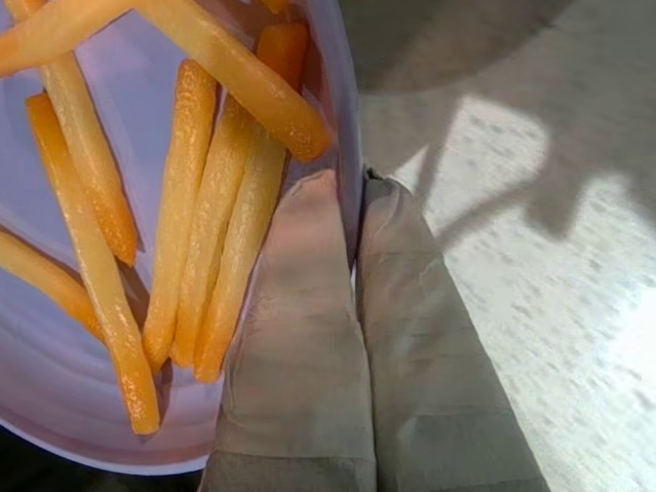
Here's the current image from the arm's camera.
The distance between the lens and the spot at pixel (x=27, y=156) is 19.6cm.
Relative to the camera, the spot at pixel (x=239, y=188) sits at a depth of 14.1cm.
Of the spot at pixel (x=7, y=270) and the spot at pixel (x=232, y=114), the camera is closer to the spot at pixel (x=232, y=114).
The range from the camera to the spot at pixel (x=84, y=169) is 16.5cm.
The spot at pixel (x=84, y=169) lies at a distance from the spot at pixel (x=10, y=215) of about 5.6cm.
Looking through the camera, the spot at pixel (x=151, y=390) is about 17.3cm away.
